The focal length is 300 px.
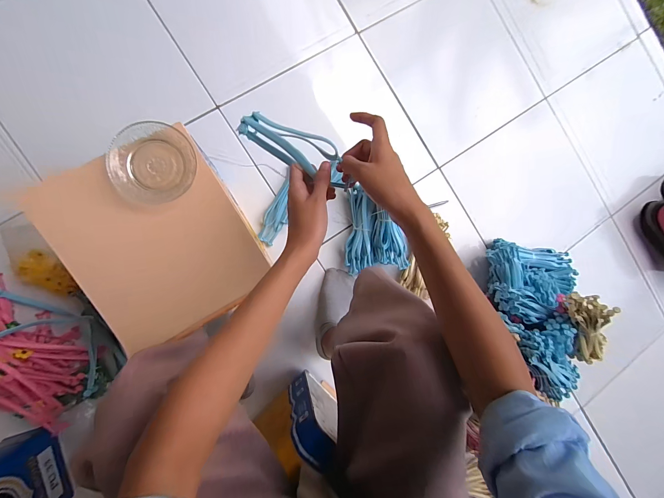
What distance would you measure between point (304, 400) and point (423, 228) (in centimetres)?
42.9

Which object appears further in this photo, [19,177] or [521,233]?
[521,233]

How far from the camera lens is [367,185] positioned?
30.6 centimetres

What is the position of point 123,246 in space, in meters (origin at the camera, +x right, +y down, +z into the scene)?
(-0.305, -0.004, 0.434)

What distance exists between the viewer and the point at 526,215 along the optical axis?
1094mm

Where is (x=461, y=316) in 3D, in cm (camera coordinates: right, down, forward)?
(12.9, 6.7, 29.3)

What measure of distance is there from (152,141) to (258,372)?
1.634ft

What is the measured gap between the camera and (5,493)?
1.580 ft

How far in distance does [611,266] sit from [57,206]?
133.2 centimetres

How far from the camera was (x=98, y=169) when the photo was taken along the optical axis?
0.402 m

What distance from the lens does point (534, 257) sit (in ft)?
2.448

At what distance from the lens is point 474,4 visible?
1114 millimetres

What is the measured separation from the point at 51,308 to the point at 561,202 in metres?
1.379

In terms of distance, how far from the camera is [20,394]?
0.547 m

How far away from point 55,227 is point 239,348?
1.076ft

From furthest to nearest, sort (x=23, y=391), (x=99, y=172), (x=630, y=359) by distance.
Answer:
(x=630, y=359)
(x=23, y=391)
(x=99, y=172)

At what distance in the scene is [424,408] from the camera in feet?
1.068

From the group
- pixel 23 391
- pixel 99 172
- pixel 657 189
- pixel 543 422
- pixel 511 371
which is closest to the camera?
pixel 543 422

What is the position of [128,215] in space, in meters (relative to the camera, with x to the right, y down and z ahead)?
(-0.296, -0.049, 0.432)

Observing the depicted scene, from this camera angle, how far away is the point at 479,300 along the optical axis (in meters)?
0.287

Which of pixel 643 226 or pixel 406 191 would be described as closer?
pixel 406 191

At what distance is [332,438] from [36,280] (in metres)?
0.646
